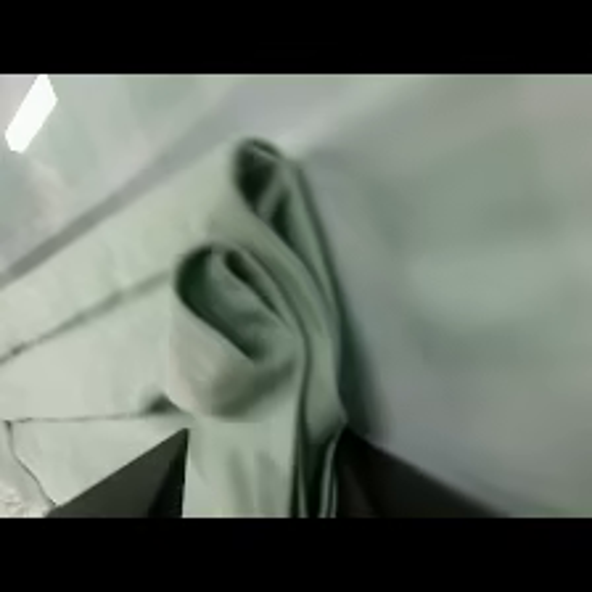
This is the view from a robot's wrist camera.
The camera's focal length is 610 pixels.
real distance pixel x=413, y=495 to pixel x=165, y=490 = 2.5 inches.
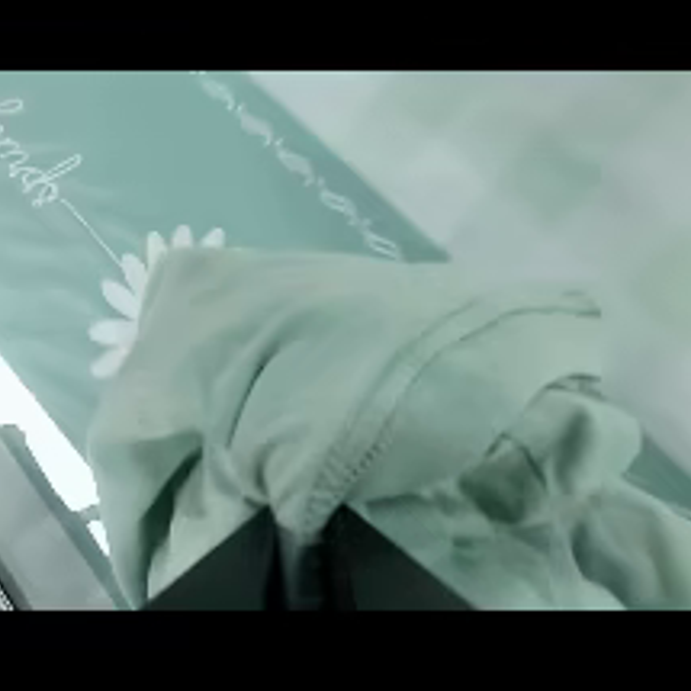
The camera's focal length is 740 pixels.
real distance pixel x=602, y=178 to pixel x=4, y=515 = 15.2 inches.
